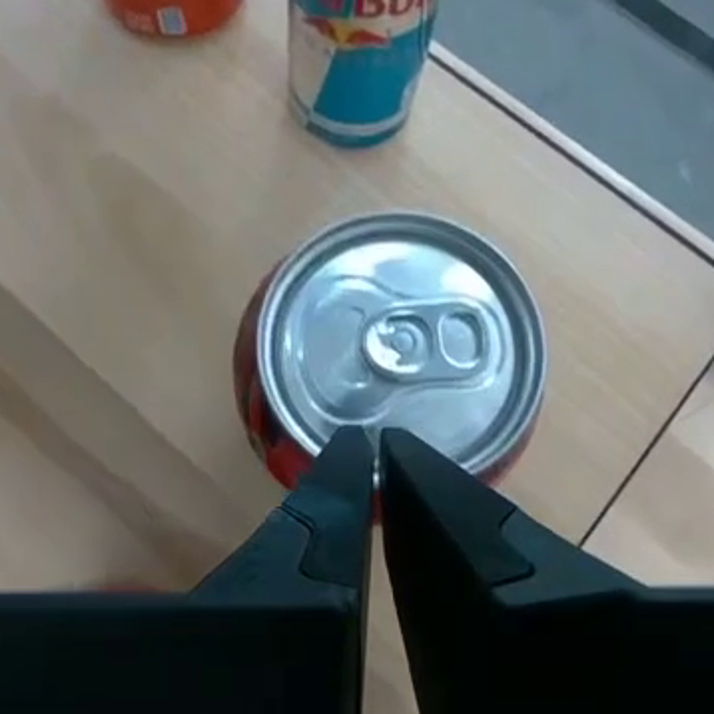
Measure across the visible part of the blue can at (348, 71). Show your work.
True size ≈ 5.0 cm
Edge pixels: (288, 71), (419, 71)
Size in the image = 419 - 288 = 131 px
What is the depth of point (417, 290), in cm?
12.8
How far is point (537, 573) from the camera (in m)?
0.061
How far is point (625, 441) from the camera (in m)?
0.241
